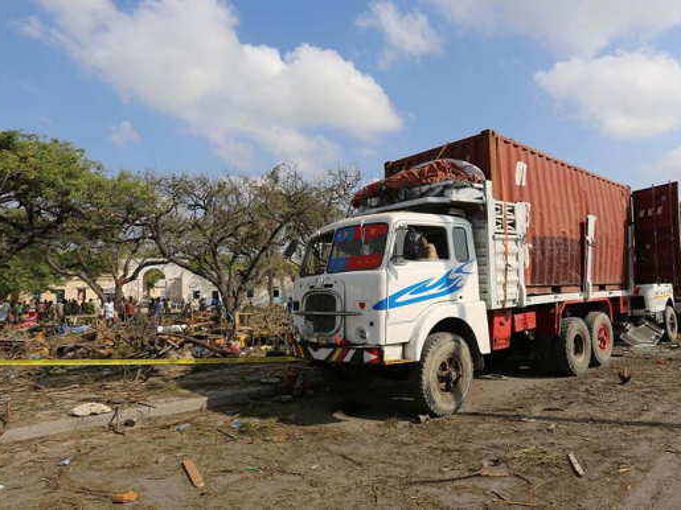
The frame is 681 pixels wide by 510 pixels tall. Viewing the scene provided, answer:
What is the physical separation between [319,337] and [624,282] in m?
8.21

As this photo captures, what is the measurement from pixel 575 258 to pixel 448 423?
4.65 metres

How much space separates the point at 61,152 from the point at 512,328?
1850 centimetres

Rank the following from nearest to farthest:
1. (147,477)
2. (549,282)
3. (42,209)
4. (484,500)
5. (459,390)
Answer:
(484,500) < (147,477) < (459,390) < (549,282) < (42,209)

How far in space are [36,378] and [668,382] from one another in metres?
10.5

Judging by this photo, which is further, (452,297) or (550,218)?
(550,218)

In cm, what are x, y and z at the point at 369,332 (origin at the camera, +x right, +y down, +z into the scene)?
(35, 90, 547)

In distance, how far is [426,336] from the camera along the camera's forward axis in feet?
18.8

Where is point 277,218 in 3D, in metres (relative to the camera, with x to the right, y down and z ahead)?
(-2.59, -1.52, 19.79)

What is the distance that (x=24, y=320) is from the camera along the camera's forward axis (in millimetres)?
20972

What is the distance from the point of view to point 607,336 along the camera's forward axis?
9180 mm

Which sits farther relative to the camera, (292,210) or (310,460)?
(292,210)

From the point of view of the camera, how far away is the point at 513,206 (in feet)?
23.3

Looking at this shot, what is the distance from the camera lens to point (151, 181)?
2247 cm

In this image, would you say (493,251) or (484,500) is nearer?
(484,500)

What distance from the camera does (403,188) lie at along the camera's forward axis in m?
7.01

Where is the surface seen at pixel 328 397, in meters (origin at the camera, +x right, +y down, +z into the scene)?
(-0.16, 2.14, 7.11)

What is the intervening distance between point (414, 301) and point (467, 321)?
0.96 m

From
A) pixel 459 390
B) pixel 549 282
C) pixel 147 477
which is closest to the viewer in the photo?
pixel 147 477

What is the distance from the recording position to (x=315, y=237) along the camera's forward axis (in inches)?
271

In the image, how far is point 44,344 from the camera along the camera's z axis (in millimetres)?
11054

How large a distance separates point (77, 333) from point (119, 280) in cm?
1501

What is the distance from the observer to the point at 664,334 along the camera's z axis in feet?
40.1
